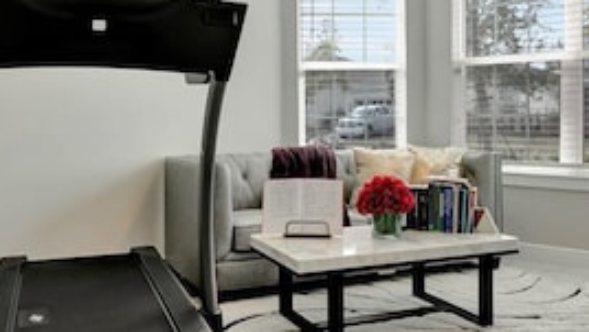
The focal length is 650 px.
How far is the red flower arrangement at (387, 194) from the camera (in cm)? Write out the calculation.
Opposite edges: (354, 199), (413, 199)
Actual size ≈ 27.5 cm
Size in the image = 413 − 354 = 59 px
Distance from the camera = focal length × actual size ÷ size in the image = 650 × 27.5 ÷ 59 = 303.0 cm
